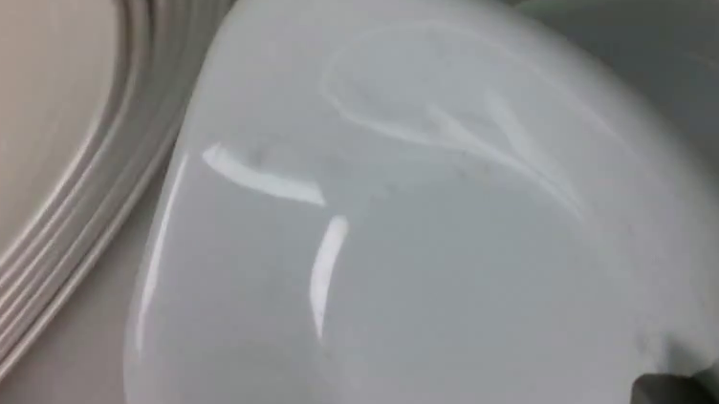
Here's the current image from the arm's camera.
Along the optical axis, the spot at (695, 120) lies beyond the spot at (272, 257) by 4.4 centimeters.
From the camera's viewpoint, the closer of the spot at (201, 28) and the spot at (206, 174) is the spot at (206, 174).
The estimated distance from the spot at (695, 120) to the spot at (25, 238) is 16.3 centimeters.
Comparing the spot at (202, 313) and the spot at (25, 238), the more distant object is the spot at (25, 238).
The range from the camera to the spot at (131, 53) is 20.8 centimeters.
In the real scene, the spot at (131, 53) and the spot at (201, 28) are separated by 2.5 centimeters, point to point.
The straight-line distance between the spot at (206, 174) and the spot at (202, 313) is 2.6 centimeters.
